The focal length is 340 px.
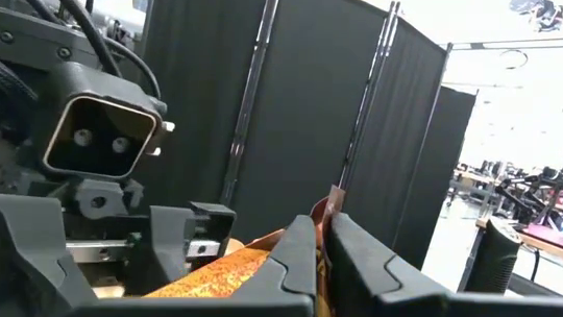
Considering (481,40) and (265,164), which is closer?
(265,164)

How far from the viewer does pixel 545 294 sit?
196.8cm

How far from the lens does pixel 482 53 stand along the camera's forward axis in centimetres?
364.7

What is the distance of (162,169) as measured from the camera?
132.6cm

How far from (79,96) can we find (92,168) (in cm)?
4.0

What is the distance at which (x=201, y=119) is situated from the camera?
1302 millimetres

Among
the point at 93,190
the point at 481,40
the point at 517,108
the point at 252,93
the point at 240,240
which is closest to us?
the point at 93,190

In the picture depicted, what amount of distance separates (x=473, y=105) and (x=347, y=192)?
1.557 metres

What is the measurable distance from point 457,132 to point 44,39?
2705 mm

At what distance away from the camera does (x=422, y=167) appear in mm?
2416

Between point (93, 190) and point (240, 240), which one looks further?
point (240, 240)

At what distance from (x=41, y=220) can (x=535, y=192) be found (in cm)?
324.1

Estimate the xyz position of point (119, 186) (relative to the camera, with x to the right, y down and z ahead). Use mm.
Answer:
(-88, 15, 184)

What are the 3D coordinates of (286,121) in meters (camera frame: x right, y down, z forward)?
(0.019, -0.147, 1.355)

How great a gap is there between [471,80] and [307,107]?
315.6cm

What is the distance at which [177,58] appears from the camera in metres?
1.266

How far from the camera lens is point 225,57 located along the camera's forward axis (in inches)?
49.92

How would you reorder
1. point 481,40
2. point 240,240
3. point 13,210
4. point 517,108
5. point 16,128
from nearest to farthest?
1. point 13,210
2. point 16,128
3. point 240,240
4. point 481,40
5. point 517,108

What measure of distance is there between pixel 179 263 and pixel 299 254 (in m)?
0.104

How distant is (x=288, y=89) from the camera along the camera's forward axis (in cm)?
132.5

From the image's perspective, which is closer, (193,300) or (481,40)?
(193,300)

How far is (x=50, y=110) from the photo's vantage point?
0.162 meters

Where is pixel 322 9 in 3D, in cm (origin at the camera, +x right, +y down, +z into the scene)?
(15.8, -56.8, 130.7)
